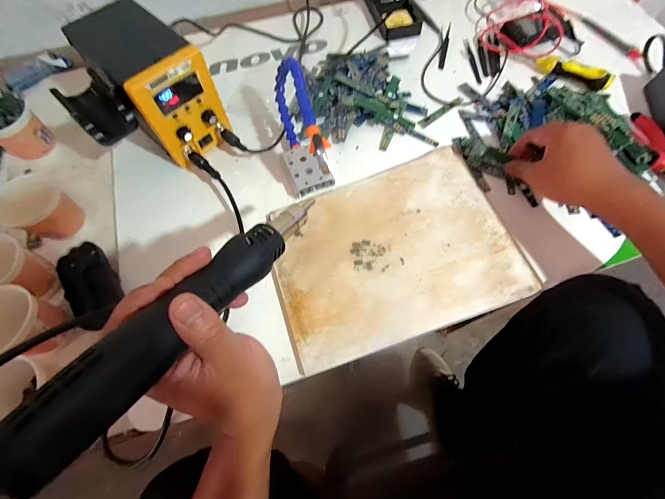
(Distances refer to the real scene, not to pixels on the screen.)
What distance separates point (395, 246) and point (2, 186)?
0.553 meters

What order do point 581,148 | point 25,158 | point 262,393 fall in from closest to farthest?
point 262,393 < point 581,148 < point 25,158

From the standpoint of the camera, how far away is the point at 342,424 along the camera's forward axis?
92.6cm

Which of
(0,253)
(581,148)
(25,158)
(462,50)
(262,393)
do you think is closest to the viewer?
(262,393)

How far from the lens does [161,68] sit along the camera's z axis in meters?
0.355

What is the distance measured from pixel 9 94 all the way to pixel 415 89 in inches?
22.13

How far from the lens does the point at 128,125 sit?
0.392 m

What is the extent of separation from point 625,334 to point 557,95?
353 mm

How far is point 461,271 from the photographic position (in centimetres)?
38.2

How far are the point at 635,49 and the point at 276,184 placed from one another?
2.194ft

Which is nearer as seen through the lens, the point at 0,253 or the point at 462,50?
the point at 0,253

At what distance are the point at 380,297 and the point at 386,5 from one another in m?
0.541

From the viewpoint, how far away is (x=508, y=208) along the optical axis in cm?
43.3

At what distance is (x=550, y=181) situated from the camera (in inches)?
14.45

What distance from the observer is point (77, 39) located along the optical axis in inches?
15.55

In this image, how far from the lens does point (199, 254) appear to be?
221 mm

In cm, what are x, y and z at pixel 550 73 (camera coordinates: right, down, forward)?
(36.4, -29.2, 52.1)

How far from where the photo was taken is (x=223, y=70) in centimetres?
54.7

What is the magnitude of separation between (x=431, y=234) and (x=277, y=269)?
7.83 inches

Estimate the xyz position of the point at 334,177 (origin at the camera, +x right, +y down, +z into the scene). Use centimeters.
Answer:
(0.4, -10.1, 44.7)

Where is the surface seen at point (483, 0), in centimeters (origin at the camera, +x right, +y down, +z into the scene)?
(29.2, -48.1, 60.5)

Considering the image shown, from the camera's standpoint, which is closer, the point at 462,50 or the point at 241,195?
the point at 241,195

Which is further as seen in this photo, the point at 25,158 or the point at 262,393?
the point at 25,158
